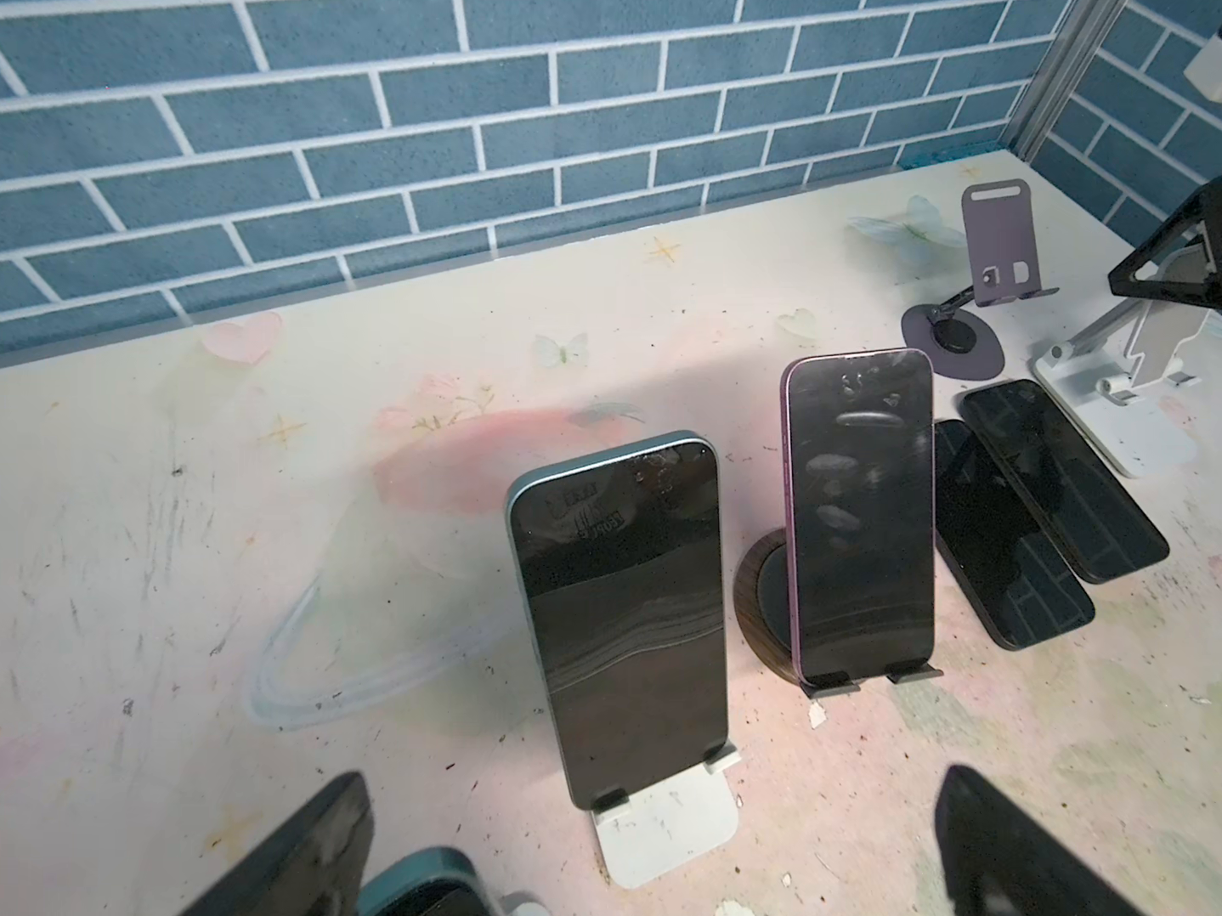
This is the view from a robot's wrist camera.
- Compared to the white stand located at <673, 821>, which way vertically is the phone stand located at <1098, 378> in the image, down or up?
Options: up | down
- up
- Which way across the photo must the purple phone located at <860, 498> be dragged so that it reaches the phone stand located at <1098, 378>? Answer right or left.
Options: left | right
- right
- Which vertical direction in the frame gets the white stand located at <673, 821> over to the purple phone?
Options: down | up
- up
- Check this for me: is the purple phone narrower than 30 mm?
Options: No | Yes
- No
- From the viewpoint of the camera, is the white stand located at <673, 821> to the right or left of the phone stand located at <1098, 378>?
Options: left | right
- left
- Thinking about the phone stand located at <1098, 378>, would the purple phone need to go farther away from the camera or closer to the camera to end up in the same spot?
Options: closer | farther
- farther
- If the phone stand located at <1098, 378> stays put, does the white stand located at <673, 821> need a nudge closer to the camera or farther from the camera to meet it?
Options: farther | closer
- farther
